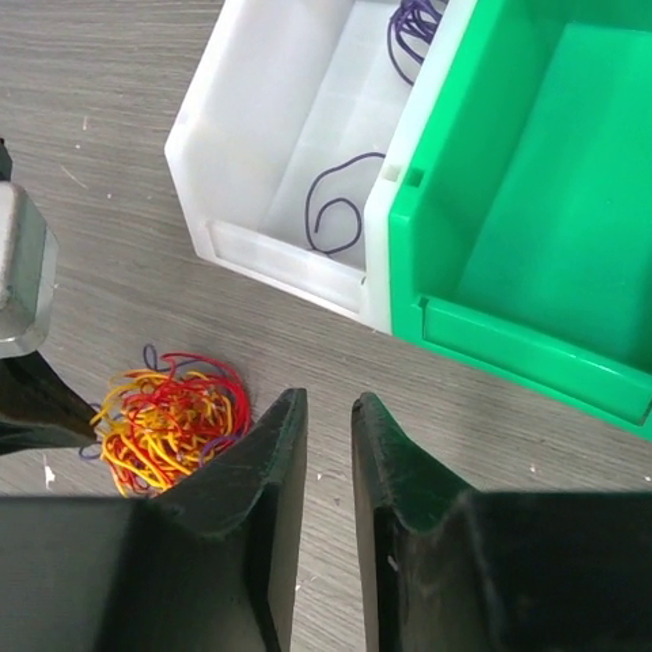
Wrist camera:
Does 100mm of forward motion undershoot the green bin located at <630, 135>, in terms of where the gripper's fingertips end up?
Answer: yes
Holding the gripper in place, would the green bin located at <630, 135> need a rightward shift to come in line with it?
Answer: no
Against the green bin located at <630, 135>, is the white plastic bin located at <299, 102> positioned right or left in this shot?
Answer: left
